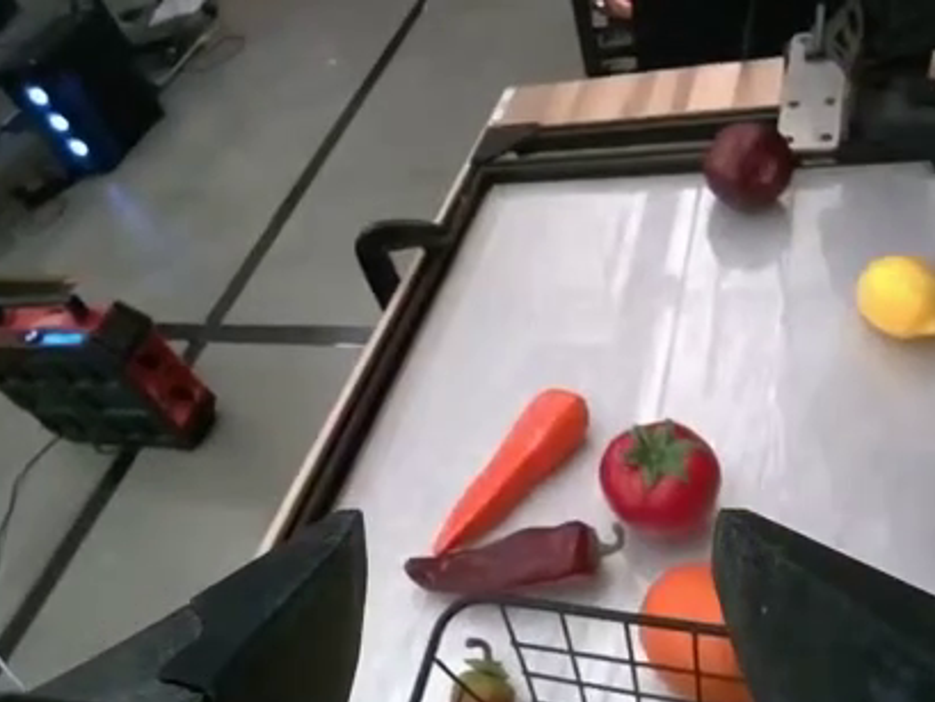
If the red pepper near (538, 556) slid steadily leftward across the picture while the orange near (680, 597) stayed put, would their side-to-side gap shrink at first?
a: no
b: yes
a
If the image were flipped only top to bottom, which side of the red pepper near (538, 556) would the orange near (680, 597) be on, right or left?
a: left
b: right
b
Would swinging the camera left bring the red tomato near (659, 472) closer to the middle of the image?
a: yes
b: no
b
After mirroring the image top-to-bottom, on which side of the gripper, right or left, would the red tomato near (659, 472) sit?
a: left
b: right
b
